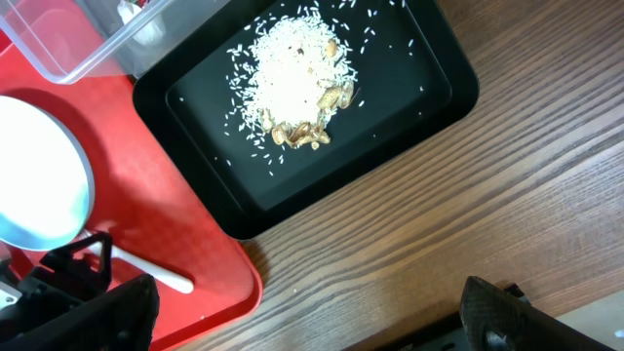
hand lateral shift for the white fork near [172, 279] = 169 mm to the left
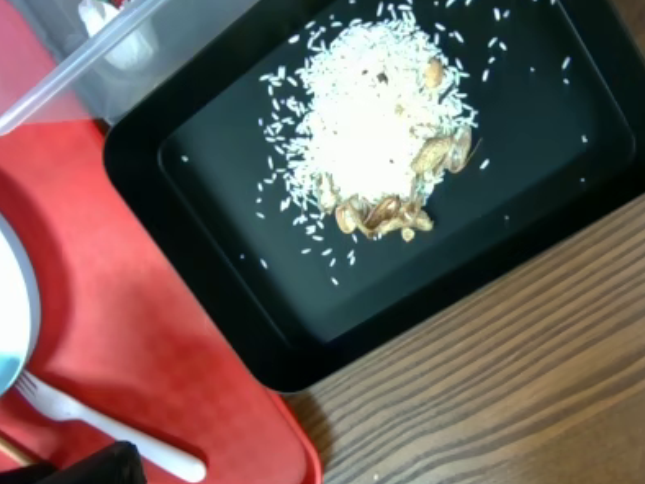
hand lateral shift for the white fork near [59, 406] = 250 mm to the left
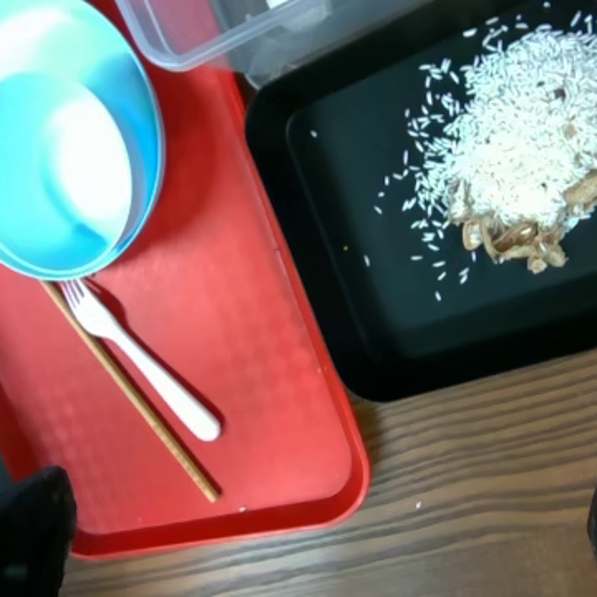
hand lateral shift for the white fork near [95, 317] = 170 mm to the left
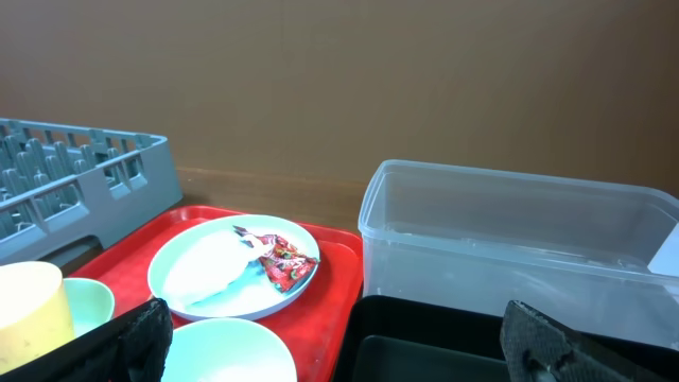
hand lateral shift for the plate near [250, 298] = 88 mm to the left
